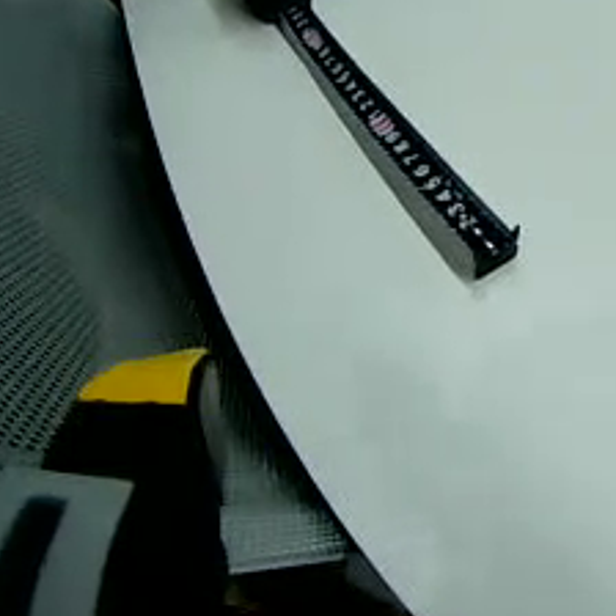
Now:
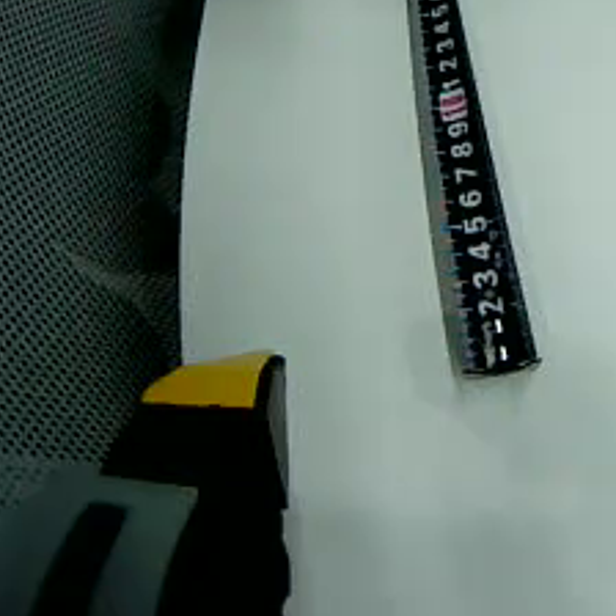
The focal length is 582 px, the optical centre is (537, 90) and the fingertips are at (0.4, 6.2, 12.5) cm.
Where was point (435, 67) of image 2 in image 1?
[358, 109]
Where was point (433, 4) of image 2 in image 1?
[336, 74]
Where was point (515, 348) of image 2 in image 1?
[499, 239]
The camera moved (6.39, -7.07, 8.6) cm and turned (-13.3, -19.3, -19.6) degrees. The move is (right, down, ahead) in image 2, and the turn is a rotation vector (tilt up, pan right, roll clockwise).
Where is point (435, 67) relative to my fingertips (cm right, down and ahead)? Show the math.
In image 1: (358, 109)
Lens distortion: small
With the camera's turn undone = (358, 109) rotated by (13.3, 19.3, 19.6) degrees = (581, -52)
Disparity in x = 581 - 435 = 146 px
Pixels from centre = 581 - 537 = 44 px
Depth = (focal length * move right - pixels from centre * move ahead) / disparity = (582 * 6.39 - 44 * 8.6) / 146 = (3718.98 - 378.4) / 146 = 3340.58 / 146 = 22.9 cm
Right of the camera = (x - centre x) * depth / focal length = (435 - 537) * 22.9 / 582 = -4.0 cm
Down from the camera = (y - centre y) * depth / focal length = (67 - 90) * 22.9 / 582 = -0.9 cm
From the fingertips = (right, down, depth) - fingertips = (-4.0, -0.9, 22.9) - (0.4, 6.2, 12.5) = (-4.4, -7.1, 10.4) cm
Is that point where the fingertips would close? no
